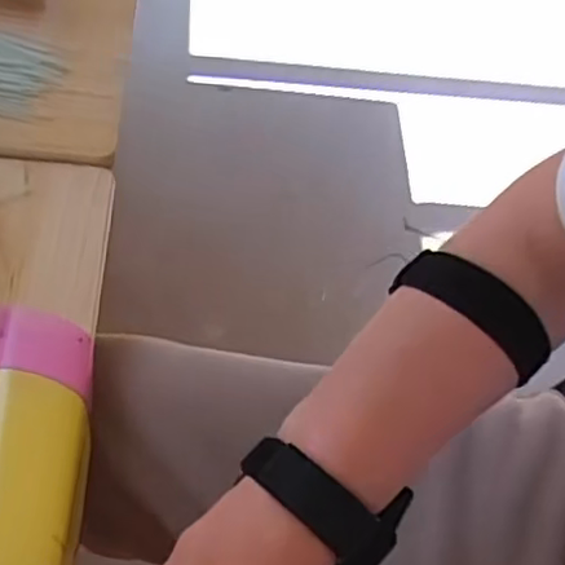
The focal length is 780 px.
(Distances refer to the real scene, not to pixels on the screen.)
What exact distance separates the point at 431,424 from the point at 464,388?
0.067 feet

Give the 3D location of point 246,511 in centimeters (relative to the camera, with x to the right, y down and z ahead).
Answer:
(-1.6, 9.7, 33.2)

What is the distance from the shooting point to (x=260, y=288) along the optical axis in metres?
1.303

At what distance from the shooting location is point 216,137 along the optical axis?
138.8cm

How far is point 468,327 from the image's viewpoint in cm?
33.6

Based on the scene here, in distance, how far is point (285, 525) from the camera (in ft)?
1.047

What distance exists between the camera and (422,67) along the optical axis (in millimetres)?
2478

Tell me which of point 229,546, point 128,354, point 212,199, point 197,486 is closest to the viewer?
point 229,546

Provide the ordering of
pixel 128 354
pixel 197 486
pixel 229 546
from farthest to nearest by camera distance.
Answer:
pixel 128 354
pixel 197 486
pixel 229 546

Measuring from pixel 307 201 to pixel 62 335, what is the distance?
0.922 metres

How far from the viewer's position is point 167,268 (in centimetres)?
126.0

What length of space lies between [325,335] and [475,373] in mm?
1043

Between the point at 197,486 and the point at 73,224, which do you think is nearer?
the point at 197,486

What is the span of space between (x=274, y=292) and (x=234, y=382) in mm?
803

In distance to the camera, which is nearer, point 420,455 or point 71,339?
point 420,455

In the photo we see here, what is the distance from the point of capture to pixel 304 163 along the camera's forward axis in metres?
1.409

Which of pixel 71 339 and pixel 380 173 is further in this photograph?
pixel 380 173

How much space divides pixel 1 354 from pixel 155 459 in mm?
113

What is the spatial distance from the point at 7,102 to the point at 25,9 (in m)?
0.122

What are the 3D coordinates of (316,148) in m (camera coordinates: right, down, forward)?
(0.055, -0.241, 1.445)

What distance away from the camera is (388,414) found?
0.330 metres

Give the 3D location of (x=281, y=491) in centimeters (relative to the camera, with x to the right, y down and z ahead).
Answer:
(-0.1, 8.8, 32.9)

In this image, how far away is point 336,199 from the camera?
4.435 feet
